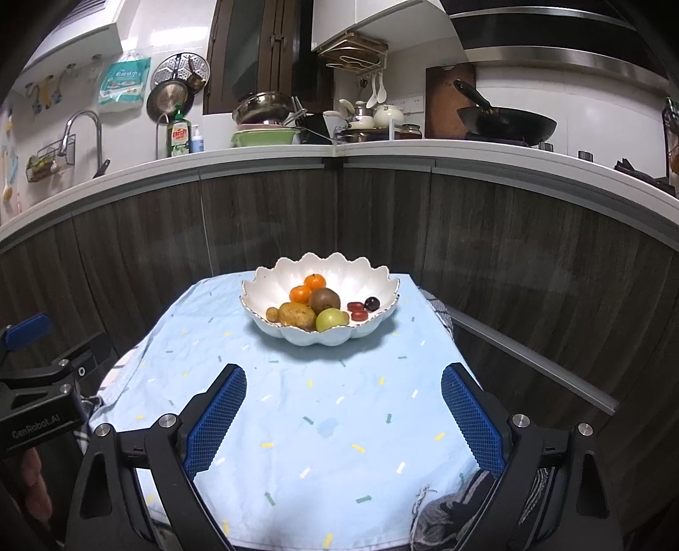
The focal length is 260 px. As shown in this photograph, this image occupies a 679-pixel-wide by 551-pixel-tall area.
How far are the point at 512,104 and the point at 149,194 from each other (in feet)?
4.182

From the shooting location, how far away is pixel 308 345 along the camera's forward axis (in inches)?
16.01

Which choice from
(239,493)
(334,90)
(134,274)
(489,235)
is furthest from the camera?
(334,90)

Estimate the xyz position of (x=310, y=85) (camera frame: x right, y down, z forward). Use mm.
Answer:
(-185, -1194, 1157)

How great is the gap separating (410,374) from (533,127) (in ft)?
2.171

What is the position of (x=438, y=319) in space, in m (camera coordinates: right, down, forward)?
(0.172, 0.051, 0.448)

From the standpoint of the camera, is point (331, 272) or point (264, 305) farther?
point (331, 272)

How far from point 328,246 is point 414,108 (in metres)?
0.850

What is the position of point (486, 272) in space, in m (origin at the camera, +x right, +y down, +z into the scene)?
(0.299, -0.040, 0.487)

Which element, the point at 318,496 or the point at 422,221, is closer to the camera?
the point at 318,496

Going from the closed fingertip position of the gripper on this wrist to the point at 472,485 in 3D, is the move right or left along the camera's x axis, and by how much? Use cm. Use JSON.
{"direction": "right", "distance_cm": 12.4}

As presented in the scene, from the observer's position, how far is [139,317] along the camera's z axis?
59.4cm

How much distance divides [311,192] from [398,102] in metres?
0.825

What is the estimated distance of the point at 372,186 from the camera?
0.694 m

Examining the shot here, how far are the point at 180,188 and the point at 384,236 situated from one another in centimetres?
58.0

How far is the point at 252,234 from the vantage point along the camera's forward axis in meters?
0.729

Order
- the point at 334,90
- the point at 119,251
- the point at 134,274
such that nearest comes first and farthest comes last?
1. the point at 119,251
2. the point at 134,274
3. the point at 334,90

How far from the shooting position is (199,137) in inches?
33.94

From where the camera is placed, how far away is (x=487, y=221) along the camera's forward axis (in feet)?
1.485

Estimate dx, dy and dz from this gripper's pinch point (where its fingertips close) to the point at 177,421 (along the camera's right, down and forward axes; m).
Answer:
(-0.055, 0.006, -0.064)

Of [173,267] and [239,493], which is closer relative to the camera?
[239,493]

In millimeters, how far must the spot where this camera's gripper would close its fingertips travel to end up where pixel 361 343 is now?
285

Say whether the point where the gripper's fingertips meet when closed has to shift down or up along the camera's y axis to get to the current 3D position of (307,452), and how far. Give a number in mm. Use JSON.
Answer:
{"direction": "down", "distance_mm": 133}

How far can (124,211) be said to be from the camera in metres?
0.475

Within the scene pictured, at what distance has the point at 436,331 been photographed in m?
0.424

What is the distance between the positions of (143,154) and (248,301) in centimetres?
95.3

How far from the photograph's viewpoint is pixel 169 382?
0.304 m
